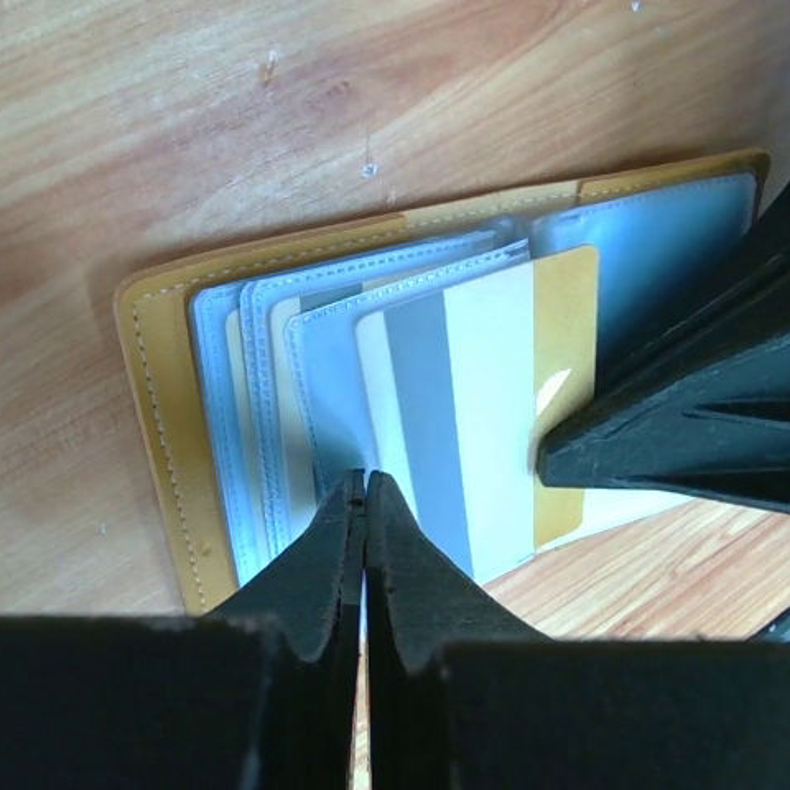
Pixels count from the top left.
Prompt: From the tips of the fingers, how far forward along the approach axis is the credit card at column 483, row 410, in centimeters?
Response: approx. 1.7 centimeters

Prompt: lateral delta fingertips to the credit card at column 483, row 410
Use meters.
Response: right by 0.026 meters

